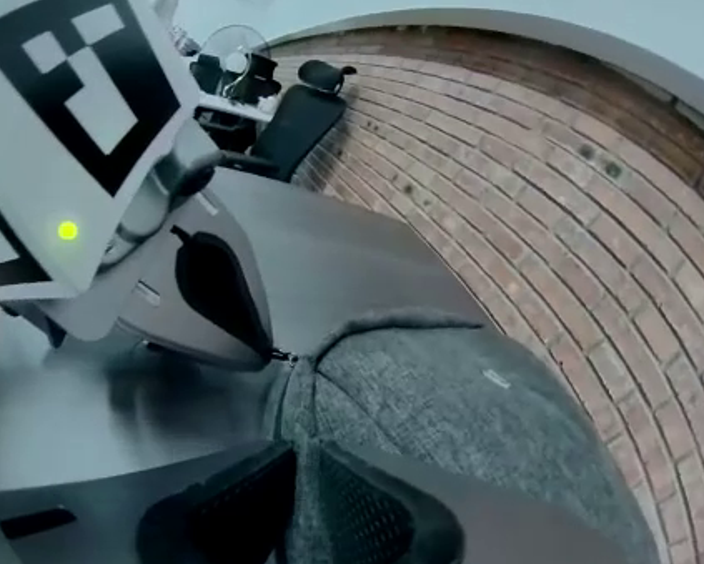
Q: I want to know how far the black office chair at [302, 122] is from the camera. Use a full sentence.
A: The range from the camera to the black office chair at [302, 122] is 1079 millimeters.
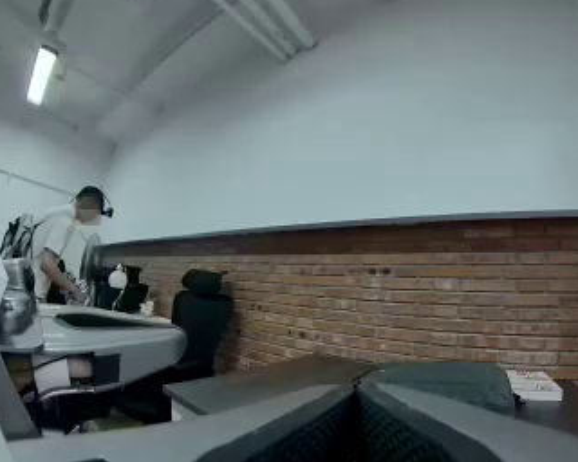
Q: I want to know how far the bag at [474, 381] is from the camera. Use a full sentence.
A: The range from the camera to the bag at [474, 381] is 455 millimeters.
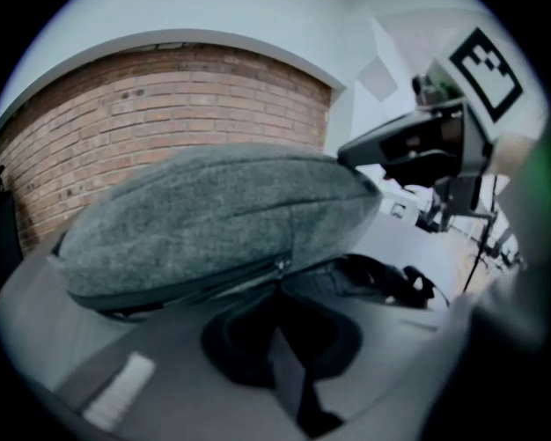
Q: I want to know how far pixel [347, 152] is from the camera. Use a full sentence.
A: The range from the camera to pixel [347, 152] is 120 millimeters.
